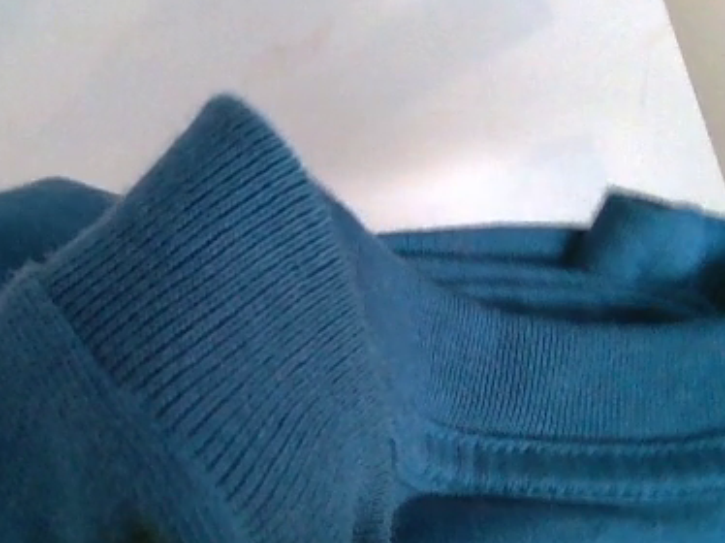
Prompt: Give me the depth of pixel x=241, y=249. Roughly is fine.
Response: 63mm

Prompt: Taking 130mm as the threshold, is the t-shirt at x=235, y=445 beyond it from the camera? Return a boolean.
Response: false

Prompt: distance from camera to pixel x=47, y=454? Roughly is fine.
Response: 59mm

